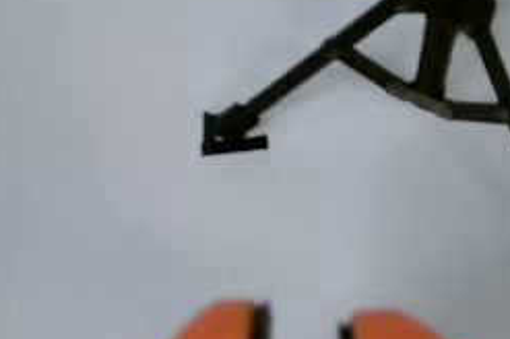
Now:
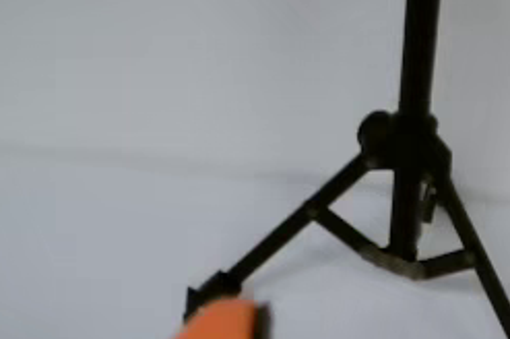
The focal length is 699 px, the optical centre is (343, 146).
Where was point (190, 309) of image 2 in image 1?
[208, 138]
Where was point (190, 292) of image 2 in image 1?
[207, 118]
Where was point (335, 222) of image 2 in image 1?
[360, 61]
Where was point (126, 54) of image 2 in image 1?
out of view
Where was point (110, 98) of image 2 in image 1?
out of view
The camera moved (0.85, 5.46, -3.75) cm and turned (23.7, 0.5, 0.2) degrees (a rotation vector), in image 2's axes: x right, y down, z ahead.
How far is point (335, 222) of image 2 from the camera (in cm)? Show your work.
Same point in image 1: (360, 61)
Lens distortion: small
With the camera's turn undone = (360, 61) rotated by (-23.7, -0.5, -0.2) degrees = (355, 357)
Disparity in y = 357 - 222 = 135 px
Pixels from centre = 357 - 146 = 211 px
Depth = (focal length * move down - pixels from centre * move ahead) / disparity = (699 * 5.46 - 211 * (-3.75)) / 135 = (3816.54 - (-791.25)) / 135 = 4607.79 / 135 = 34.1 cm
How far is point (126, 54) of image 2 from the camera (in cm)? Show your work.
Same point in image 1: out of view, so can't triangulate
Estimated depth: about 44.1 cm
